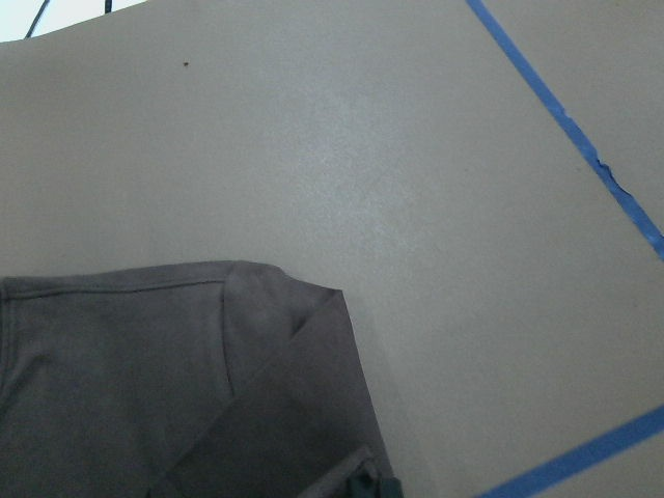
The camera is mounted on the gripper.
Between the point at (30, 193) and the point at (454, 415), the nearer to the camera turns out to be the point at (454, 415).
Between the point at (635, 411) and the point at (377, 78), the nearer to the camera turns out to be the point at (635, 411).
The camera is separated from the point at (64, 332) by 26 cm.
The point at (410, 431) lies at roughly 23 cm from the camera.
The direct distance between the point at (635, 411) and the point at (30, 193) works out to 36 cm.
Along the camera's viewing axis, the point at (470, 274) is 26 cm out.
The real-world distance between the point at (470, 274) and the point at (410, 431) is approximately 9 cm.
